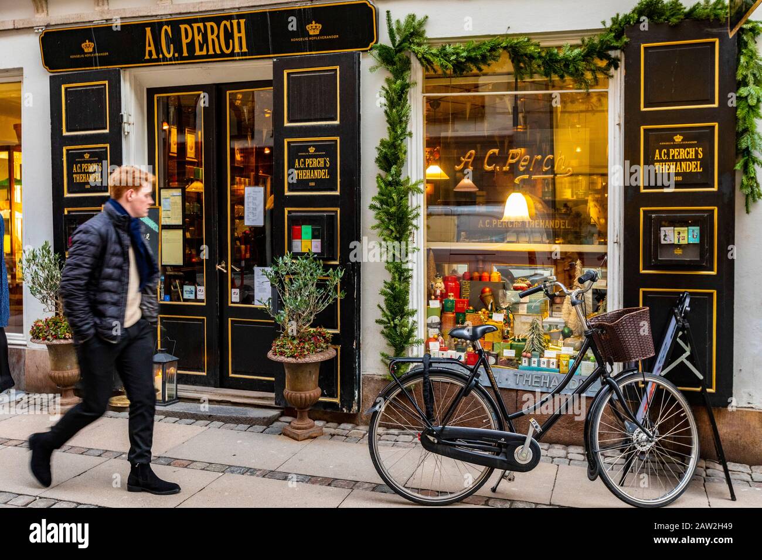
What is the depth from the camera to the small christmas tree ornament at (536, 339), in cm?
627.3
